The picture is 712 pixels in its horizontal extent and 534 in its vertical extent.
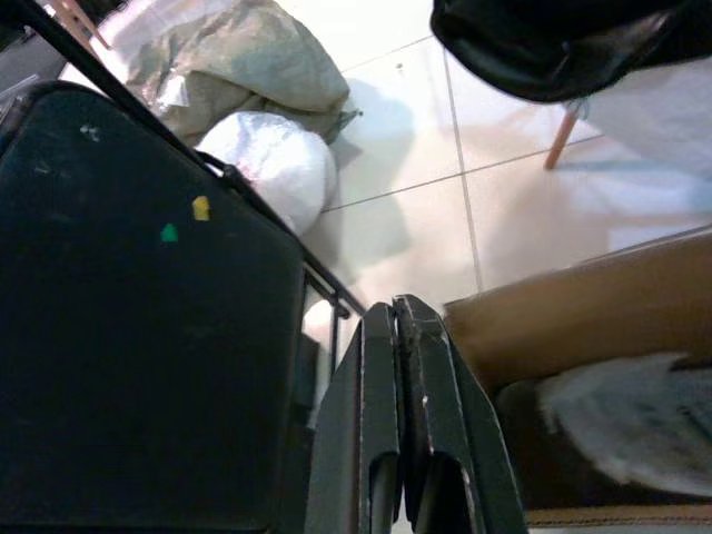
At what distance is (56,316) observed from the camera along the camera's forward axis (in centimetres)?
35.5

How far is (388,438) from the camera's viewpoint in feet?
0.218

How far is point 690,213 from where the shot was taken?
815 mm

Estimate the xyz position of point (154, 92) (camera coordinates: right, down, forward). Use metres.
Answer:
(-0.574, -0.476, 1.268)

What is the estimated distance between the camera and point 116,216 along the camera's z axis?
1.372 ft

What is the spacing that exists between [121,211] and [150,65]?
1002 mm

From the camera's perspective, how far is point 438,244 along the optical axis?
980 mm

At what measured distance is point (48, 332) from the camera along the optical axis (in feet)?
1.142

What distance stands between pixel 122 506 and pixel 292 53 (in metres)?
0.971

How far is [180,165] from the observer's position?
0.495 m

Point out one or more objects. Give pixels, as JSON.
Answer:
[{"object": "black folding chair", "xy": [134, 335]}]

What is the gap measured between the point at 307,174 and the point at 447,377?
3.091 ft

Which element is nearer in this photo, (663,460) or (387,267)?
(663,460)

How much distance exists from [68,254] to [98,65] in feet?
0.619

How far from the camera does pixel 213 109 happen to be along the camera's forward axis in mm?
1050

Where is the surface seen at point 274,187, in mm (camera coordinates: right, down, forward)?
(-179, -159, 952)

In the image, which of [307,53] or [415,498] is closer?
[415,498]

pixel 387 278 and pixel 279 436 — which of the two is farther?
pixel 387 278
